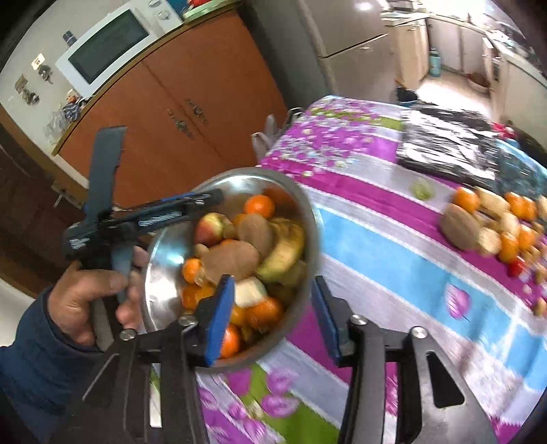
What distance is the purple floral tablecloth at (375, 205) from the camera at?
27.9 centimetres
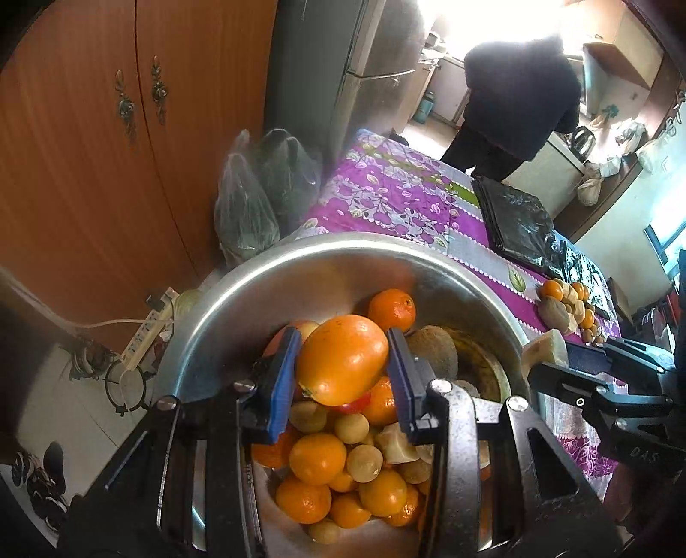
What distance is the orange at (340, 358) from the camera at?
9.5 centimetres
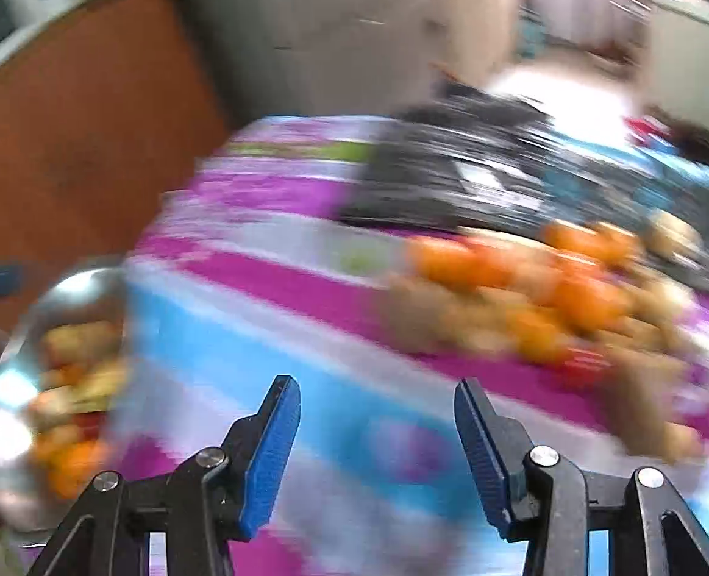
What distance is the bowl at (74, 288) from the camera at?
33.0 centimetres
